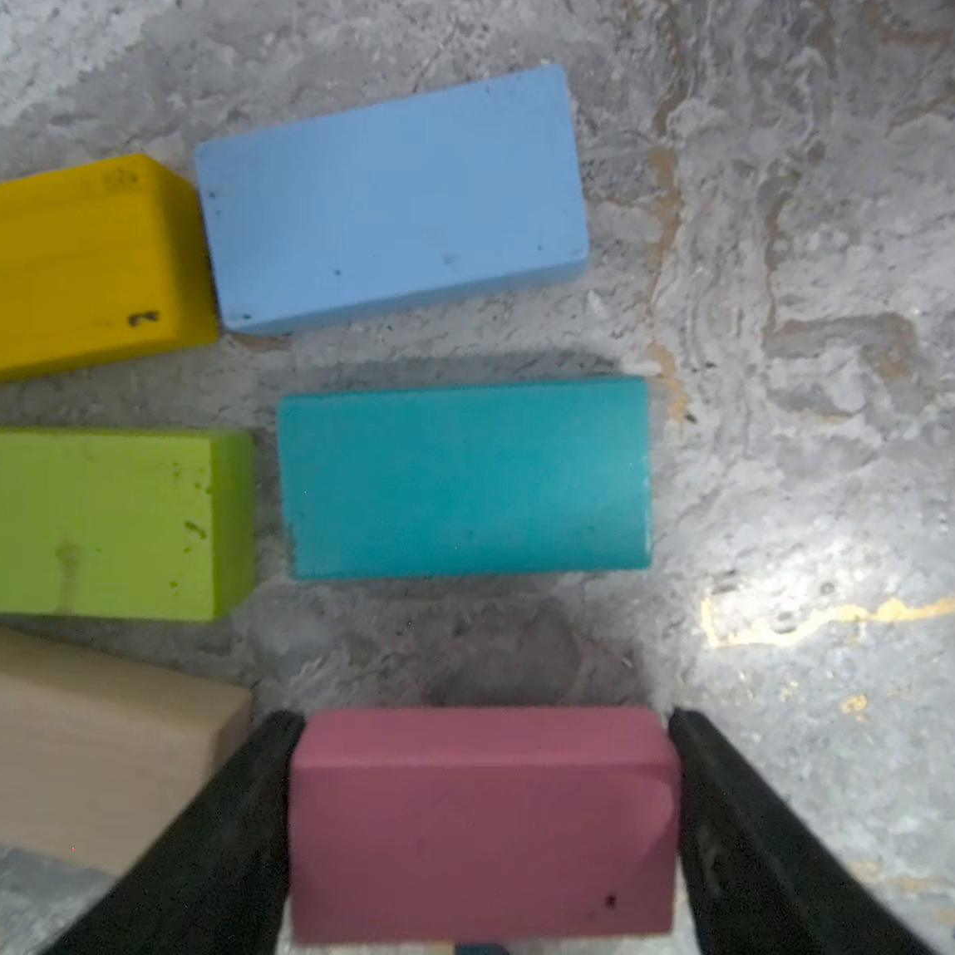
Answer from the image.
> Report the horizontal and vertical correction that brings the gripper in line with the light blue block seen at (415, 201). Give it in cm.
1.2 to the left / 7.8 up
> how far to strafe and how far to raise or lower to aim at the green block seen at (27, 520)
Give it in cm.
8.0 to the left / 3.1 up
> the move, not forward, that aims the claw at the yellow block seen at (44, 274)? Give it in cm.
7.5 to the left / 6.7 up
